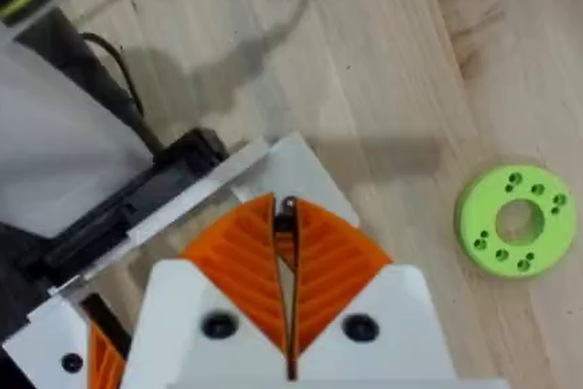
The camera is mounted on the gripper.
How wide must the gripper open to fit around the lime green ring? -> 9.1 cm
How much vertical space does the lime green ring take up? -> 2.1 cm
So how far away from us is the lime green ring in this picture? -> 38.0 cm
